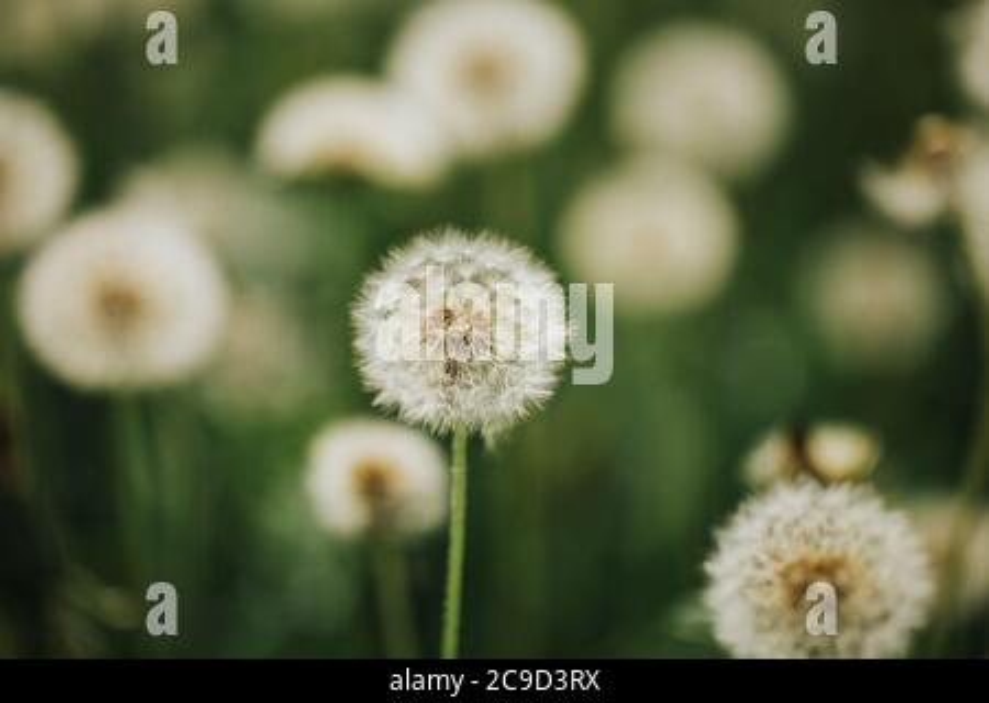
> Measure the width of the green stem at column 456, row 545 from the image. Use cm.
Roughly 0.3 cm.
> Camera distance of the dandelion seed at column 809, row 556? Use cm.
Approximately 41.9 cm.
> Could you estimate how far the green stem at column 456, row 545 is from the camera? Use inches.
Maybe 16.0 in.
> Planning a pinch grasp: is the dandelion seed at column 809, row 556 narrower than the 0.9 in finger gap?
Nope
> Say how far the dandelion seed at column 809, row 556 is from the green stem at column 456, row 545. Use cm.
About 7.4 cm, straight-line.
